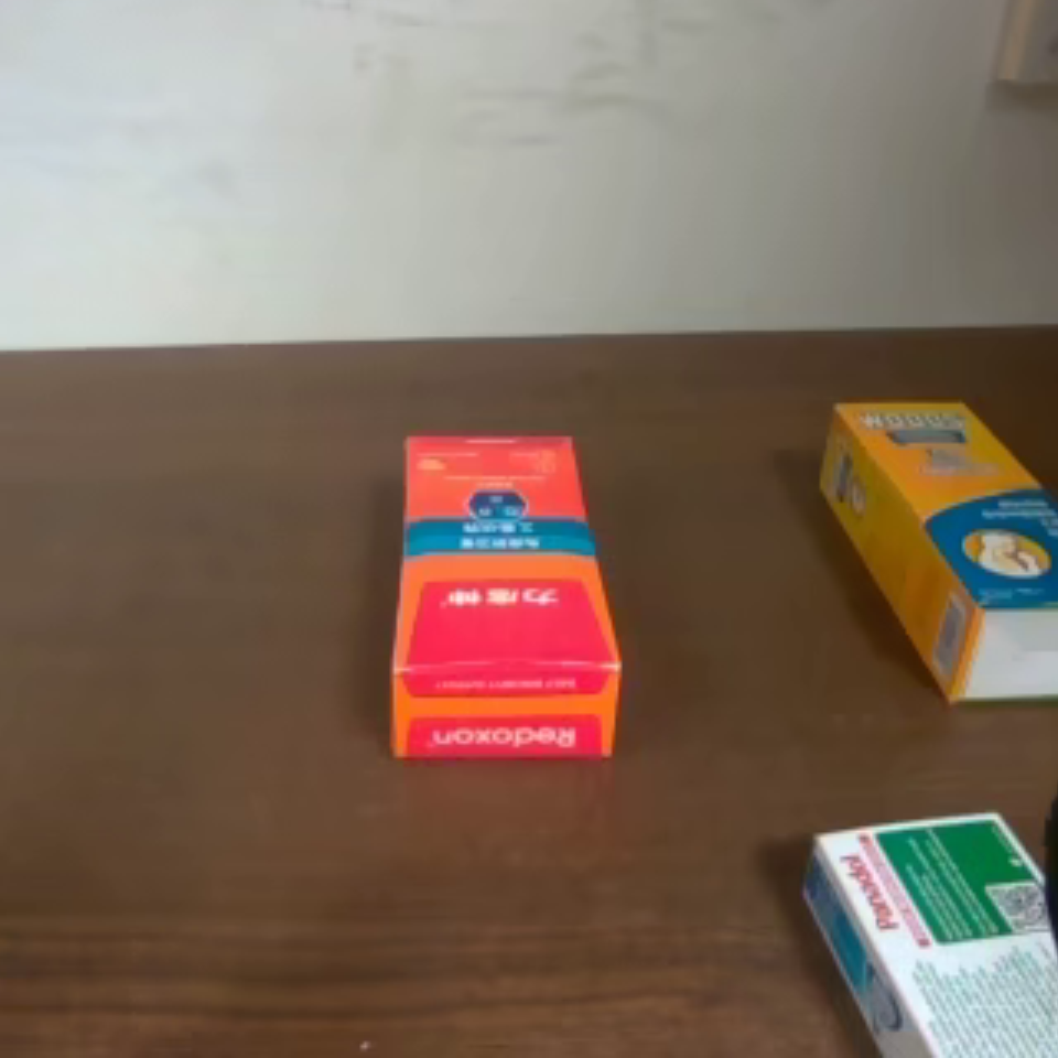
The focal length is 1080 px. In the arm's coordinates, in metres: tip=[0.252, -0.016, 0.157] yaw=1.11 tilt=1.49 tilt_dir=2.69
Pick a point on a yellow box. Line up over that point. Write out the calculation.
Yellow box: pixel (980, 543)
Where the gripper would land: below the picture
Error right in the picture ≈ 0.179 m
Error up in the picture ≈ 0.241 m
Picture right, in the arm's axes = (cos(yaw), sin(yaw)) = (cos(1.11), sin(1.11)) = (0.445, 0.896)
Picture up, in the arm's axes = (-sin(yaw), cos(yaw)) = (-0.896, 0.445)
Move = error right × picture right + error up × picture up = 0.179 × (0.445, 0.896) + 0.241 × (-0.896, 0.445) = (-0.136, 0.268) m
New position = tip + move = (0.252, -0.016) + (-0.136, 0.268) = (0.116, 0.252) m
Distance to move = √((-0.136)² + 0.268²) = 0.301 m
Lined up before moving (within 0.02 m)? 0.301 ≥ 0.02, so no
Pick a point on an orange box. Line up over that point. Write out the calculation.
Orange box: pixel (507, 636)
Where the gripper would land: below the picture
Error right in the picture ≈ 0.016 m
Error up in the picture ≈ 0.195 m
Picture right, in the arm's axes = (cos(yaw), sin(yaw)) = (cos(1.11), sin(1.11)) = (0.445, 0.896)
Picture up, in the arm's axes = (-sin(yaw), cos(yaw)) = (-0.896, 0.445)
Move = error right × picture right + error up × picture up = 0.016 × (0.445, 0.896) + 0.195 × (-0.896, 0.445) = (-0.168, 0.101) m
New position = tip + move = (0.252, -0.016) + (-0.168, 0.101) = (0.084, 0.085) m
Distance to move = √((-0.168)² + 0.101²) = 0.196 m
Lined up before moving (within 0.02 m)? 0.196 ≥ 0.02, so no
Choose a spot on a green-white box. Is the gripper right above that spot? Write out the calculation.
Green-white box: pixel (943, 934)
Where the gripper would land: below the picture
Error right in the picture ≈ 0.116 m
Error up in the picture ≈ 0.101 m
Picture right, in the arm's axes = (cos(yaw), sin(yaw)) = (cos(1.11), sin(1.11)) = (0.445, 0.896)
Picture up, in the arm's axes = (-sin(yaw), cos(yaw)) = (-0.896, 0.445)
Move = error right × picture right + error up × picture up = 0.116 × (0.445, 0.896) + 0.101 × (-0.896, 0.445) = (-0.039, 0.149) m
New position = tip + move = (0.252, -0.016) + (-0.039, 0.149) = (0.213, 0.133) m
Distance to move = √((-0.039)² + 0.149²) = 0.154 m
Lined up (within 0.02 m)? 0.154 ≥ 0.02, so no
